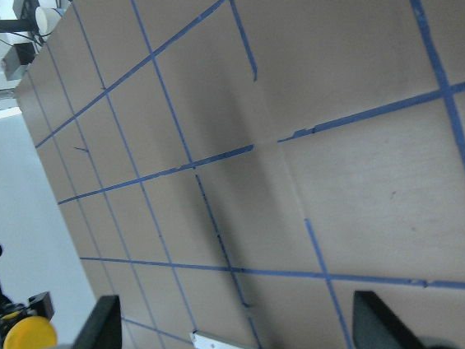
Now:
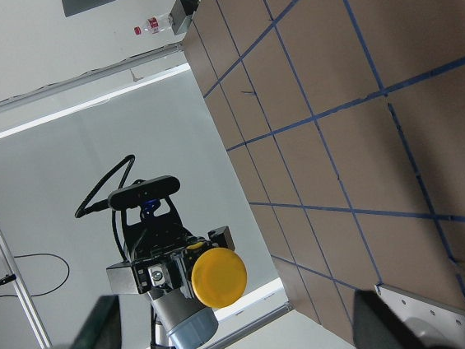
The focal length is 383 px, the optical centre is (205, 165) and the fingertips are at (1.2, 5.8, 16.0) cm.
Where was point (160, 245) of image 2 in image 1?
out of view
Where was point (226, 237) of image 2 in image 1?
[46, 303]
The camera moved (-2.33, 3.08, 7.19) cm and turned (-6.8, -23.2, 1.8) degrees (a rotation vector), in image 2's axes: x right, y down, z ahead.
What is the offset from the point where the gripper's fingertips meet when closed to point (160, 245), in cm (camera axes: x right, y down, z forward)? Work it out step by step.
In image 1: out of view, so can't triangulate
Depth ≈ 41.0 cm
Right of the camera = (x − centre x) × depth / focal length = (160 − 205) × 41.0 / 383 = -4.8 cm
Down from the camera = (y − centre y) × depth / focal length = (245 − 165) × 41.0 / 383 = 8.6 cm
From the fingertips = (right, down, depth) − fingertips = (-4.8, 8.6, 41.0) − (1.2, 5.8, 16.0) = (-6.0, 2.8, 25.0) cm
Is that point where the fingertips would close? no
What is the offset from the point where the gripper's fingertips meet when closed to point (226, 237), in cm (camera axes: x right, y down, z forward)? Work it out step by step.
In image 1: (46, 303)
Lens distortion: too large to triangulate
Depth ≈ 37.2 cm
Right of the camera = (x − centre x) × depth / focal length = (226 − 205) × 37.2 / 383 = 2.0 cm
Down from the camera = (y − centre y) × depth / focal length = (237 − 165) × 37.2 / 383 = 7.0 cm
From the fingertips = (right, down, depth) − fingertips = (2.0, 7.0, 37.2) − (1.2, 5.8, 16.0) = (0.8, 1.2, 21.2) cm
Is that point where the fingertips would close? no
